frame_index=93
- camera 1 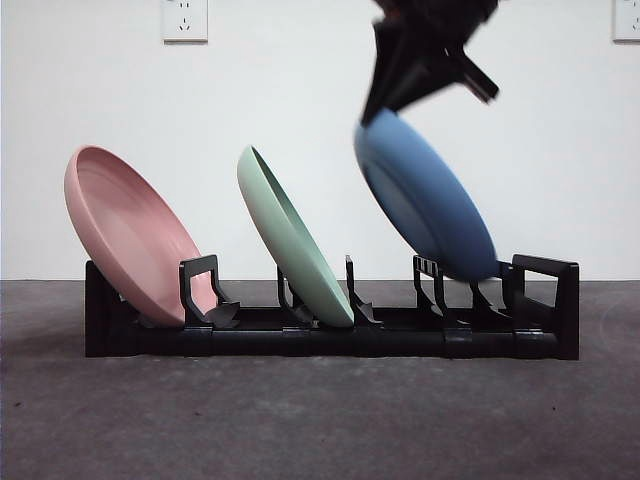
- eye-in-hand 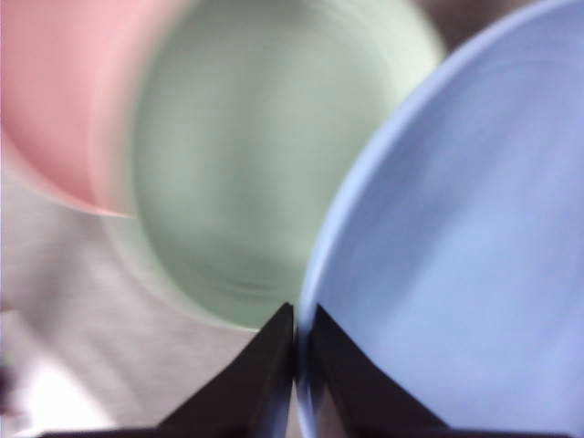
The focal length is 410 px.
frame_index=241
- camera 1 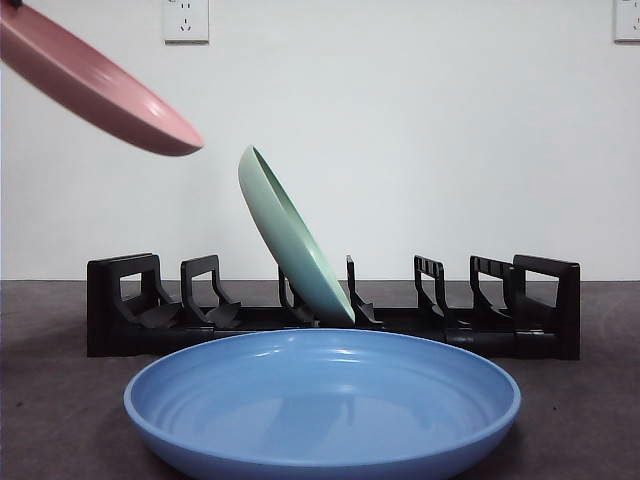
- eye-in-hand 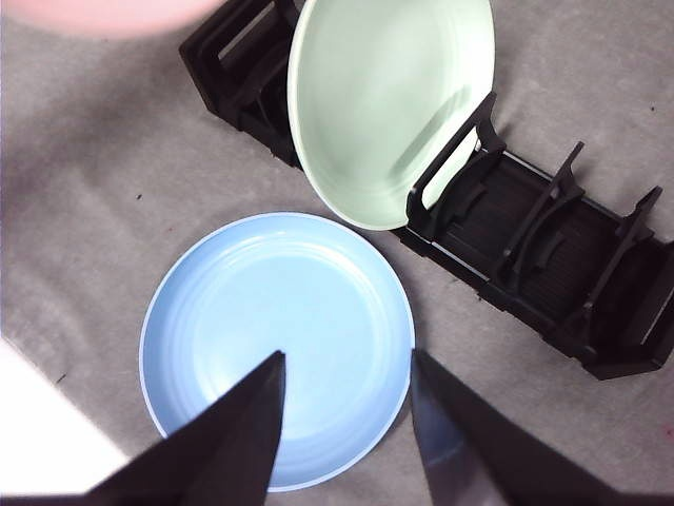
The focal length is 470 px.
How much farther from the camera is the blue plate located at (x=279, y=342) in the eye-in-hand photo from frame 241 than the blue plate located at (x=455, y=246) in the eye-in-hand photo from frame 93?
8.5 inches

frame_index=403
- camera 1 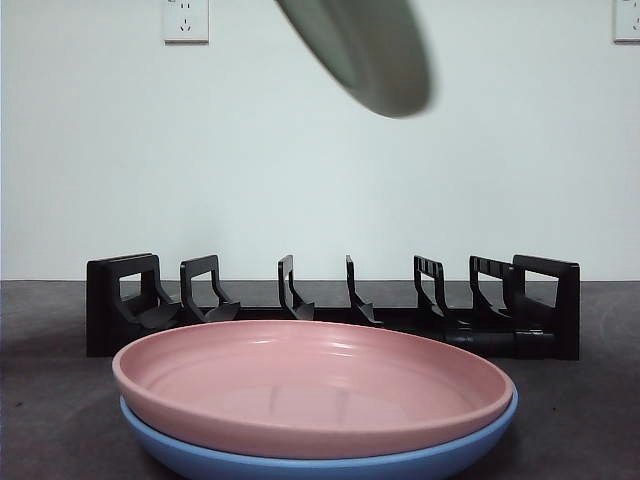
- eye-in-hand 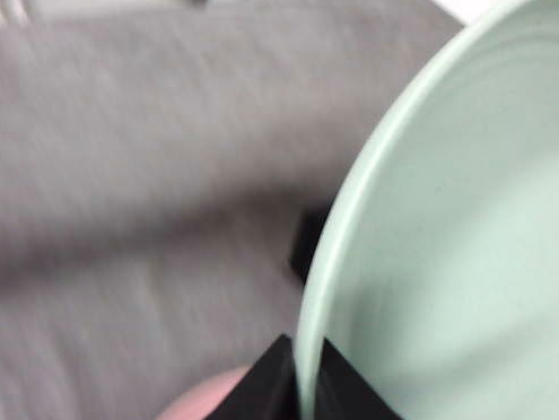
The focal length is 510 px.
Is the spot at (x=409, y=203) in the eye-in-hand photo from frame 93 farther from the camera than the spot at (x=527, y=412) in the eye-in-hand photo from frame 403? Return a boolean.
false

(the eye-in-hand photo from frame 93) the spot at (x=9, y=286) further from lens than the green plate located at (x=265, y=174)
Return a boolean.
true

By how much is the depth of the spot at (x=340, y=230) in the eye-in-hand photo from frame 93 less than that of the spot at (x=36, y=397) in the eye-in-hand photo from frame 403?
9.6 inches

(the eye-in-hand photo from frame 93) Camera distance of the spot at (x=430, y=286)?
around 5.9 inches

